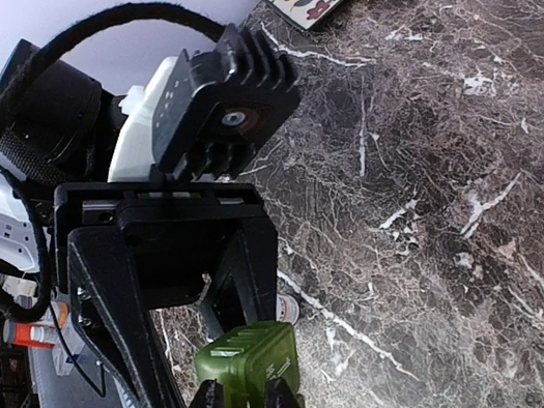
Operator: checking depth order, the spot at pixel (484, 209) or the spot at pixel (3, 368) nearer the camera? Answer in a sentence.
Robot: The spot at pixel (484, 209) and the spot at pixel (3, 368) differ in depth, and the closer of them is the spot at pixel (484, 209).
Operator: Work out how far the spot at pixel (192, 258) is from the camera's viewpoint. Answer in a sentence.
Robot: The range from the camera to the spot at pixel (192, 258) is 16.2 cm.
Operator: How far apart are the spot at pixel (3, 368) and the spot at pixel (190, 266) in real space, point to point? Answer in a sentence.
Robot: A string stretched from the spot at pixel (3, 368) to the spot at pixel (190, 266) would measure 369.4 cm.
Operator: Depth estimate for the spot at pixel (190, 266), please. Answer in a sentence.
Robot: The distance from the camera to the spot at pixel (190, 266) is 16.6 cm.
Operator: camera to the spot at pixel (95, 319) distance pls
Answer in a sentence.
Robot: From the lens, the spot at pixel (95, 319) is about 13.8 cm away.
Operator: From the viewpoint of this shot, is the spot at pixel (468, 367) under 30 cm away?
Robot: Yes
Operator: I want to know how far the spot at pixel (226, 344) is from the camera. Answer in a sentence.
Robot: From the lens, the spot at pixel (226, 344) is about 10.4 cm away.
